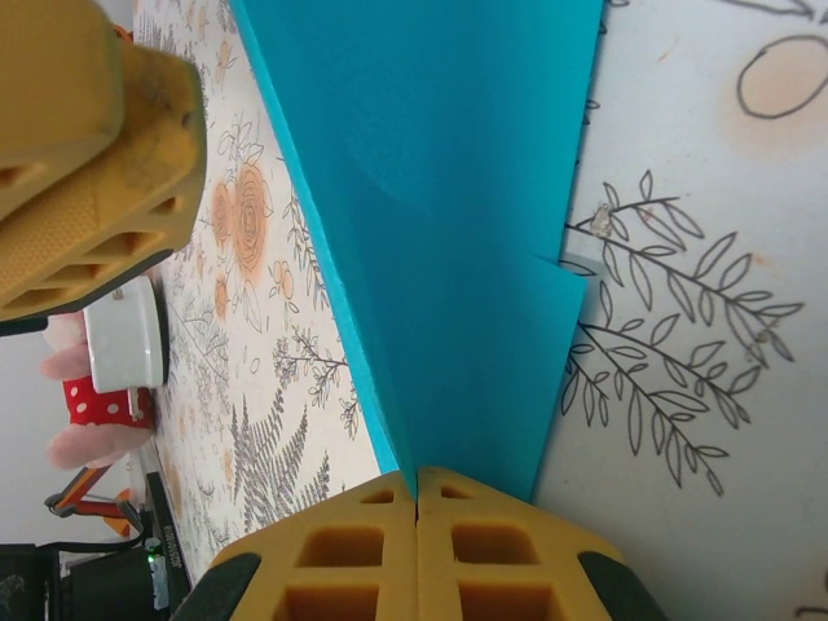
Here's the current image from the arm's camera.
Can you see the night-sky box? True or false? False
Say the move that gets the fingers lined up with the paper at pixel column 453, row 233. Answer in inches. Right: 0.2in, up: 1.9in
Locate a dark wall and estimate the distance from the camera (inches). This photo doesn't show any dark wall.
